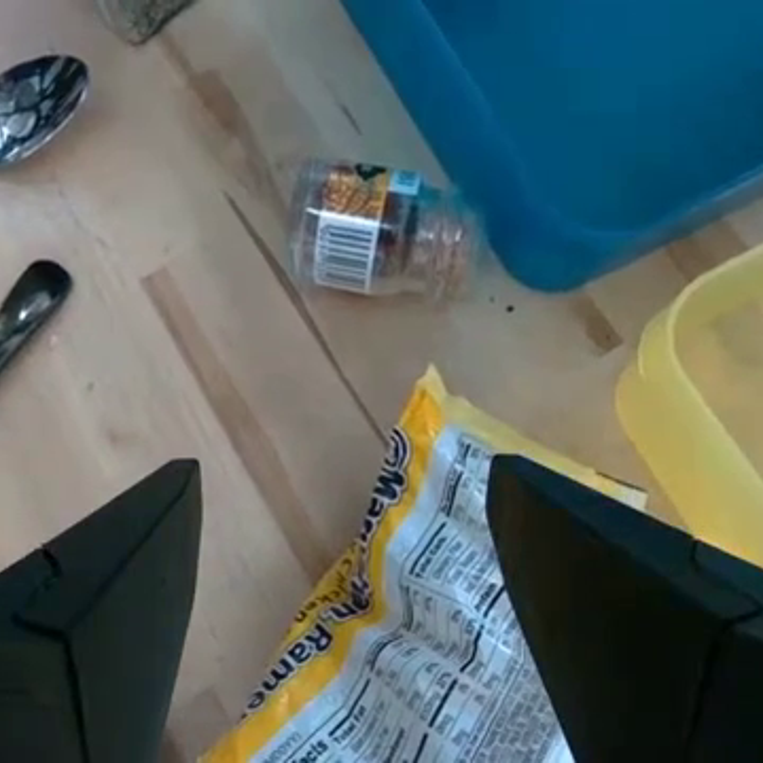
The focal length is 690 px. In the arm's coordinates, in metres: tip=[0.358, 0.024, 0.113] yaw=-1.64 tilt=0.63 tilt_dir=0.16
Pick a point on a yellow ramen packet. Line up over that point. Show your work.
Yellow ramen packet: at (435, 594)
Spot straight below the gripper: (383, 521)
Offset right in the image ≈ 0.012 m
Offset up in the image ≈ -0.018 m
Image right, in the arm's axes = (cos(yaw), sin(yaw)) = (cos(-1.64), sin(-1.64)) = (-0.069, -0.998)
Image up, in the arm's axes = (-sin(yaw), cos(yaw)) = (0.998, -0.069)
Move = offset right × image right + offset up × image up = 0.012 × (-0.069, -0.998) + (-0.018) × (0.998, -0.069) = (-0.019, -0.011) m
Goal = tip + move = (0.358, 0.024) + (-0.019, -0.011) = (0.339, 0.013) m
Distance to move = √((-0.019)² + (-0.011)²) = 0.022 m
Lined up before the move (within 0.02 m)? 0.022 ≥ 0.02, so no
